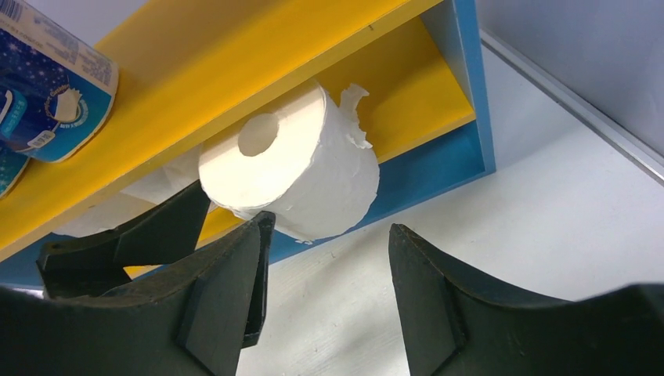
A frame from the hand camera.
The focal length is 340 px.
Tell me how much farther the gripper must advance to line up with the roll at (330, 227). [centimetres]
6.9 centimetres.

